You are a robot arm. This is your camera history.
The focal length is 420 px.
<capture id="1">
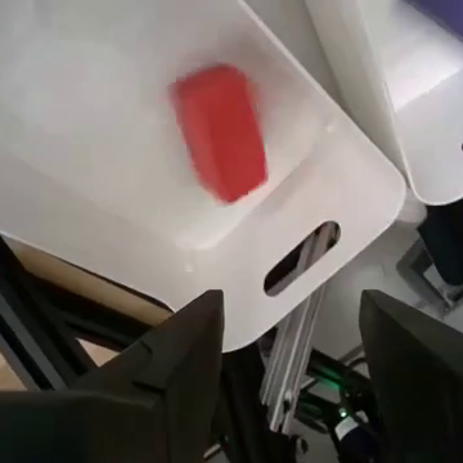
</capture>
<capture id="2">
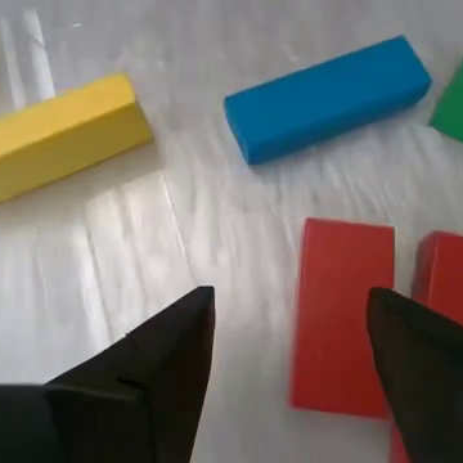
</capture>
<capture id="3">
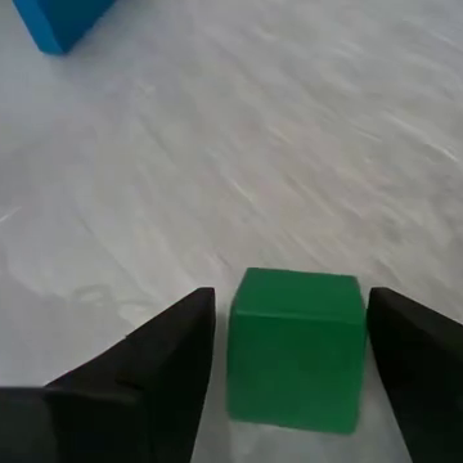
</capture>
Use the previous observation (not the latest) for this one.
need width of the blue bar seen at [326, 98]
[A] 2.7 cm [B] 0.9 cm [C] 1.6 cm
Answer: [A]
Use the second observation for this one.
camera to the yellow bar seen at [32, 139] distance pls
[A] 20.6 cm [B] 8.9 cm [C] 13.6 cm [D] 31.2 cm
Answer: [C]
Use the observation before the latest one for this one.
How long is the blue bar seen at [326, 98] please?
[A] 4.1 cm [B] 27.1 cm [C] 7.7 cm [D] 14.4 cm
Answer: [C]
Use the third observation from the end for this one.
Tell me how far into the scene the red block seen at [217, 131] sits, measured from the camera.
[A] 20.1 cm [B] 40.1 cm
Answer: [A]
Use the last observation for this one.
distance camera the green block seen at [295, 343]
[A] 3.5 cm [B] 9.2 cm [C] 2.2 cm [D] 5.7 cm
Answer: [B]
